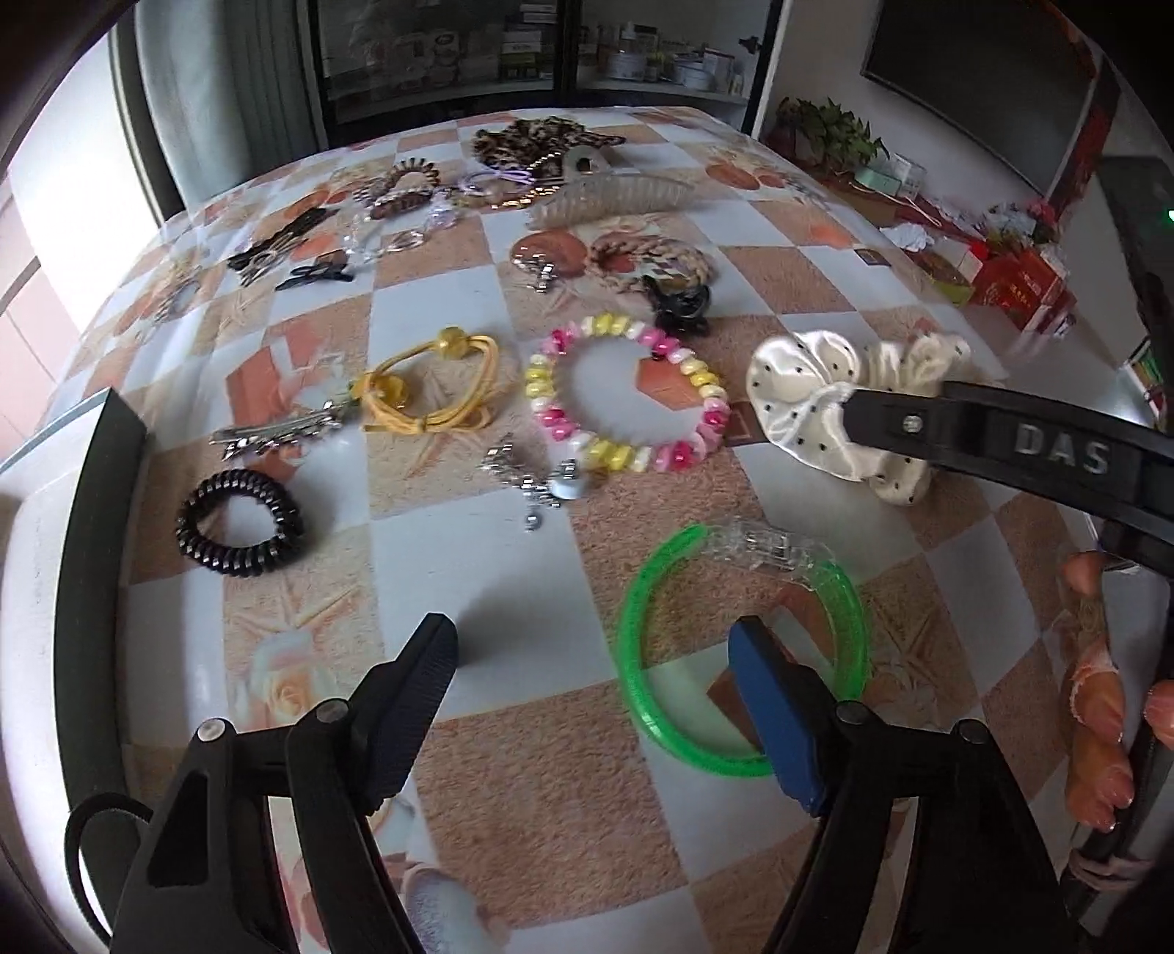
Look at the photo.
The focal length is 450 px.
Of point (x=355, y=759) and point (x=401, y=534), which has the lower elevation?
point (x=401, y=534)
